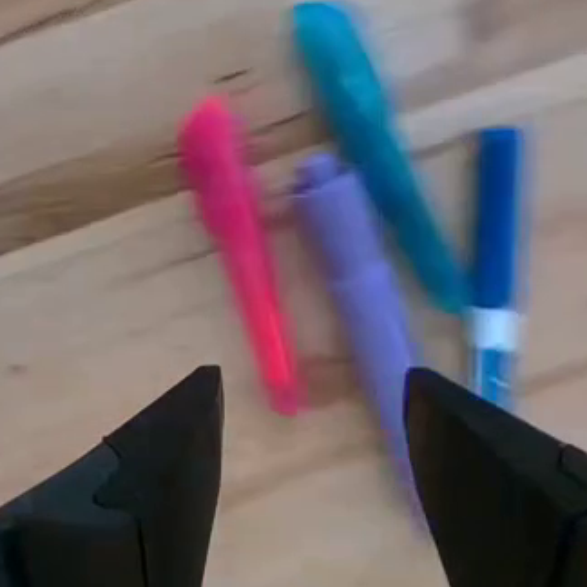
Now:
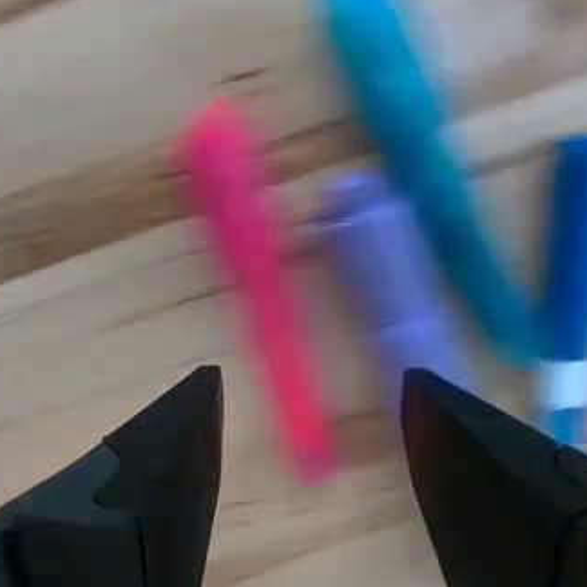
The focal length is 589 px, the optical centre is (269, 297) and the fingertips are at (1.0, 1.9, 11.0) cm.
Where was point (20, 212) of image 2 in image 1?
[40, 187]
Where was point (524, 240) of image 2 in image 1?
[453, 211]
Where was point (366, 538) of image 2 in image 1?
[335, 470]
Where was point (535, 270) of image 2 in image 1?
[464, 234]
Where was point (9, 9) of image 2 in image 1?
[26, 27]
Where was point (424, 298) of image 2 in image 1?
[375, 255]
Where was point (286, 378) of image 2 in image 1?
[264, 326]
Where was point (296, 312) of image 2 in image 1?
[271, 269]
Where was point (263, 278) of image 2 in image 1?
[246, 240]
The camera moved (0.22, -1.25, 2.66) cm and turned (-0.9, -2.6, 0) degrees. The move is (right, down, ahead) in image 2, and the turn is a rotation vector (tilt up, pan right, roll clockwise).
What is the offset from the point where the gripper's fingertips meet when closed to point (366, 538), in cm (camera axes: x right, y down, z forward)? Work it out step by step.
Match in image 1: (335, 470)
Lens distortion: small
Corrected for the turn = (335, 470) rotated by (0.9, 2.6, 0) degrees = (362, 461)
Disparity in y = 461 − 538 = -77 px
Pixels from centre = 461 − 297 = 164 px
Depth = (focal length × move down − pixels from centre × move ahead) ÷ disparity = (589 × (-1.25) − 164 × 2.66) ÷ (-77) = (-736.25 − 436.24) ÷ (-77) = -1172.49 ÷ (-77) = 15.2 cm
Right of the camera = (x − centre x) × depth ÷ focal length = (366 − 269) × 15.2 ÷ 589 = 2.5 cm
Down from the camera = (y − centre y) × depth ÷ focal length = (538 − 297) × 15.2 ÷ 589 = 6.2 cm
Offset = (right, down, depth) − fingertips = (2.5, 6.2, 15.2) − (1.0, 1.9, 11.0) = (1.5, 4.3, 4.2) cm
Is that point where the fingertips would close? no
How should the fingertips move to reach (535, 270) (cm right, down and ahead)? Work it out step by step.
Match in image 1: (464, 234)
Lens distortion: small
Corrected for the turn = (464, 234) rotated by (0.9, 2.6, 0) degrees = (495, 224)
Disparity in y = 224 − 270 = -46 px
Pixels from centre = 224 − 297 = -73 px
Depth = (focal length × move down − pixels from centre × move ahead) ÷ disparity = (589 × (-1.25) − (-73) × 2.66) ÷ (-46) = (-736.25 − (-194.18)) ÷ (-46) = -542.07 ÷ (-46) = 11.8 cm
Right of the camera = (x − centre x) × depth ÷ focal length = (535 − 269) × 11.8 ÷ 589 = 5.3 cm
Down from the camera = (y − centre y) × depth ÷ focal length = (270 − 297) × 11.8 ÷ 589 = -0.5 cm
Offset = (right, down, depth) − fingertips = (5.3, -0.5, 11.8) − (1.0, 1.9, 11.0) = (4.3, -2.4, 0.8) cm
Is that point where the fingertips would close? no
